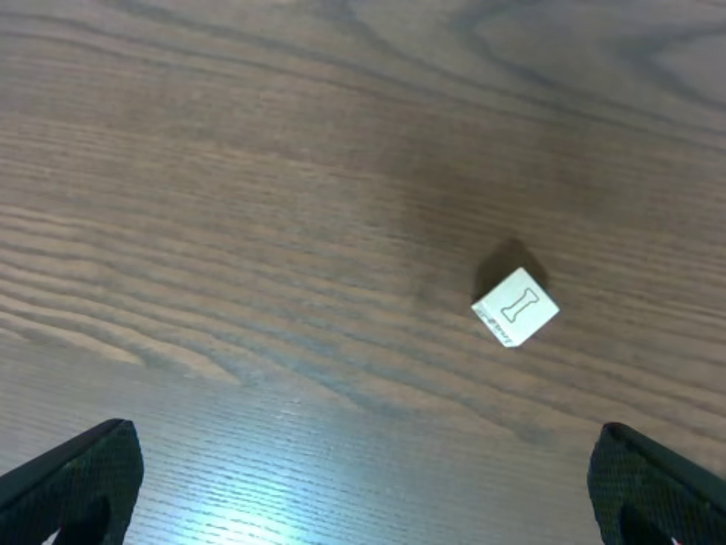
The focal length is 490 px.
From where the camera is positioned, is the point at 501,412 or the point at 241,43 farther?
the point at 241,43

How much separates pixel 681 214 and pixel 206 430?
307mm

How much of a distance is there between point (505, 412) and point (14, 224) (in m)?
0.32

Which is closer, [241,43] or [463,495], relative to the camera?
[463,495]

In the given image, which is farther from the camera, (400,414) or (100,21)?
(100,21)

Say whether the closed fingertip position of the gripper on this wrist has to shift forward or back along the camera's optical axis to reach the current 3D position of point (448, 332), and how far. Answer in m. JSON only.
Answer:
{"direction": "forward", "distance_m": 0.191}

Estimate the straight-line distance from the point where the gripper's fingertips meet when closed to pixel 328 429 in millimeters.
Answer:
194

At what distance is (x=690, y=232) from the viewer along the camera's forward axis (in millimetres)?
289

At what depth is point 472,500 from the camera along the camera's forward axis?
270 mm

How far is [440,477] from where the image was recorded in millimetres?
273

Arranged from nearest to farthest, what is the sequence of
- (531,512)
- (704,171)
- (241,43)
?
(531,512) → (704,171) → (241,43)

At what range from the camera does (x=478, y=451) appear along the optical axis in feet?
0.90

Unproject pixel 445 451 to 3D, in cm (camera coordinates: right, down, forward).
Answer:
(4.6, 10.0, 27.5)

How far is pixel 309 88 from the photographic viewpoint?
0.32m

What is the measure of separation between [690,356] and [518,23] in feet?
0.75

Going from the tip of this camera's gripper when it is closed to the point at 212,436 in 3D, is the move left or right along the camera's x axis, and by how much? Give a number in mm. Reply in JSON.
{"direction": "left", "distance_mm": 85}

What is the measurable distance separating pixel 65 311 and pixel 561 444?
302 mm

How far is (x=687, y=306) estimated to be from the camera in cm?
28.2

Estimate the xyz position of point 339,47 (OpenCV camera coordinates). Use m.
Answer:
(-0.015, -0.147, 0.320)

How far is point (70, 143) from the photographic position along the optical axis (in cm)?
31.7

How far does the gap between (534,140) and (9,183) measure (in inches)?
13.23

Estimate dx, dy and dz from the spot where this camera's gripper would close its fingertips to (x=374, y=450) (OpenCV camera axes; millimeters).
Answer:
(8, 67, 182)

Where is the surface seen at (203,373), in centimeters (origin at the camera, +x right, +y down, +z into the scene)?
(-9.4, 5.9, 28.8)

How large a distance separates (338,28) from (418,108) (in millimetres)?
78

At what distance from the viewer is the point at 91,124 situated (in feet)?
1.05

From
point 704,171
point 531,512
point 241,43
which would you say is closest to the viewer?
point 531,512

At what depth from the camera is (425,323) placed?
0.943 ft
